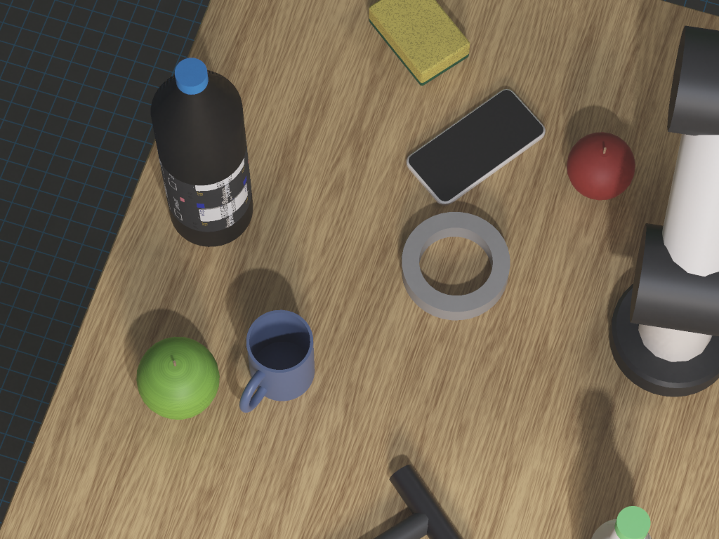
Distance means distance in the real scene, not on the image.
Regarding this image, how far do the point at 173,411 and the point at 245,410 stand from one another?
7.1 cm

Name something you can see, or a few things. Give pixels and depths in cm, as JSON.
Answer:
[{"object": "mug", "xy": [278, 358], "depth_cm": 228.1}]

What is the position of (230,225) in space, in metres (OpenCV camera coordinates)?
(-0.132, -0.045, 2.297)

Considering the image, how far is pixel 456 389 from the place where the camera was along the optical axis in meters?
2.272

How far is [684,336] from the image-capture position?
85.83 inches

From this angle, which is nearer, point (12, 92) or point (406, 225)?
point (406, 225)

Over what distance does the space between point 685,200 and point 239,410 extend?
0.512m

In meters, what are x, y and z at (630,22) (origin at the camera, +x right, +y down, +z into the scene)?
(0.296, -0.270, 2.433)

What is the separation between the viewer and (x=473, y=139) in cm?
237.0

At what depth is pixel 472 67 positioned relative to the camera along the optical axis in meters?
2.412

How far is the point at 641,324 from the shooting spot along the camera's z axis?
2240 millimetres

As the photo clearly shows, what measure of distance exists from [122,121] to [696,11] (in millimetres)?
1174

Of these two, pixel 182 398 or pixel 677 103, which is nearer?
pixel 677 103

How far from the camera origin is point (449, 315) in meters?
2.290

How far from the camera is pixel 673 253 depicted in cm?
209.9

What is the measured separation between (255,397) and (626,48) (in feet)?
1.862

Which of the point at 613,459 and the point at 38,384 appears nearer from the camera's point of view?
the point at 613,459

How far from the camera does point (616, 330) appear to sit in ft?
7.415
